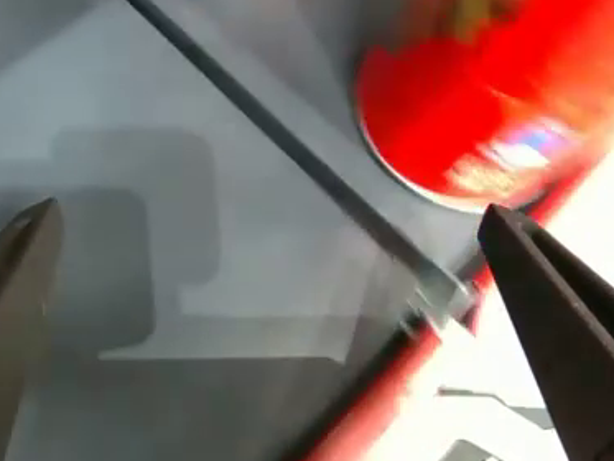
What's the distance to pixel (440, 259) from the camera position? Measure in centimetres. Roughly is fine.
16
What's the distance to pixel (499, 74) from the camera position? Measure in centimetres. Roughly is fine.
12
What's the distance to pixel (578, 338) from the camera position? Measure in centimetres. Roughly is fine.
10
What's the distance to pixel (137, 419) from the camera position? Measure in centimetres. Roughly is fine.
13
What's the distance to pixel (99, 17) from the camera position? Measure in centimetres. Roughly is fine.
17
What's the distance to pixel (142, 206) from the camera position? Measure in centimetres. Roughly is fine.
15
